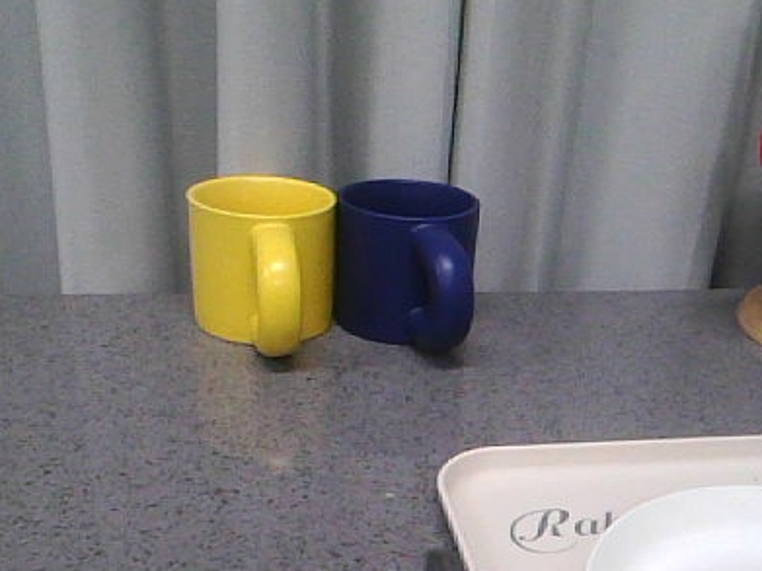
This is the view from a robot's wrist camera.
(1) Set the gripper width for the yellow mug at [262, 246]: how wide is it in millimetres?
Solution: about 84 mm
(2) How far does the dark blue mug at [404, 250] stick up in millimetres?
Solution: about 81 mm
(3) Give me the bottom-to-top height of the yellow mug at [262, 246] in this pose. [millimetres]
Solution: about 81 mm
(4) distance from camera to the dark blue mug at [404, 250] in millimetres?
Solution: about 555 mm
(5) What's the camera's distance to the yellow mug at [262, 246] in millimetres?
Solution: about 531 mm
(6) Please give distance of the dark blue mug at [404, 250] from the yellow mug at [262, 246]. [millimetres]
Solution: about 82 mm
